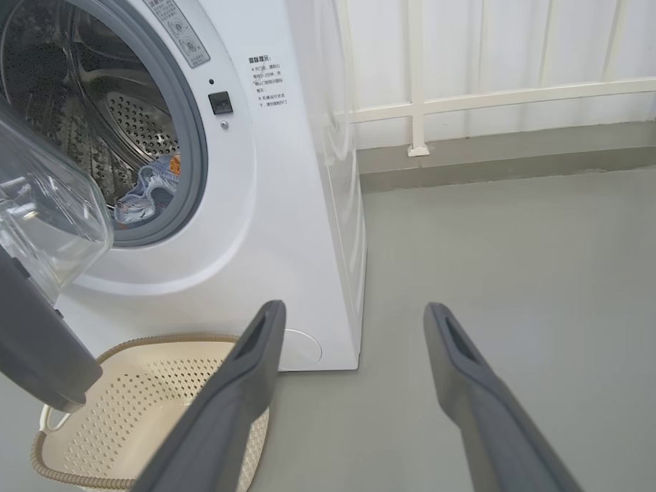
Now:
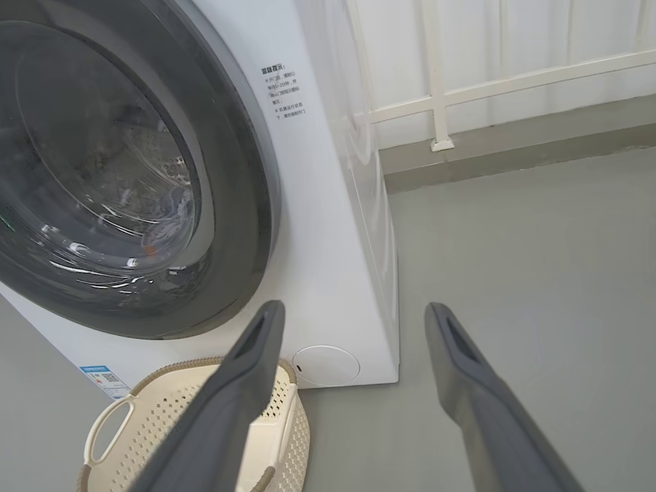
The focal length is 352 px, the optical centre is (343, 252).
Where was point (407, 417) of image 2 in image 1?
[362, 403]
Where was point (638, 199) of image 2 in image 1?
[591, 217]
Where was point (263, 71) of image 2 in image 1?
[250, 60]
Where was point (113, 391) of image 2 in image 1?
hidden
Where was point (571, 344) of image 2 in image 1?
[518, 344]
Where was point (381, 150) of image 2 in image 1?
[359, 150]
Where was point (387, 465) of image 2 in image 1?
[340, 446]
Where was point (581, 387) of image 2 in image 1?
[523, 383]
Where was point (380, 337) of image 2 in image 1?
[342, 324]
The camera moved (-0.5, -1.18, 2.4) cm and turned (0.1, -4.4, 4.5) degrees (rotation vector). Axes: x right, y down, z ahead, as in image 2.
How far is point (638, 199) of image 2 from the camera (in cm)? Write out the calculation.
In image 1: (591, 217)
Lens distortion: small
With the camera's turn undone = (591, 217) rotated by (-0.1, 4.4, -4.5) degrees = (630, 194)
Shift in x = 630 - 638 = -8 px, too small to triangulate
Depth ≈ 74.5 cm
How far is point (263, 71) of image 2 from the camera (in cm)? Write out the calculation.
In image 1: (250, 60)
Lens distortion: small
With the camera's turn undone = (250, 60) rotated by (-0.1, 4.4, -4.5) degrees = (264, 71)
Shift in x = 264 - 263 = 1 px, too small to triangulate
Depth ≈ 30.4 cm
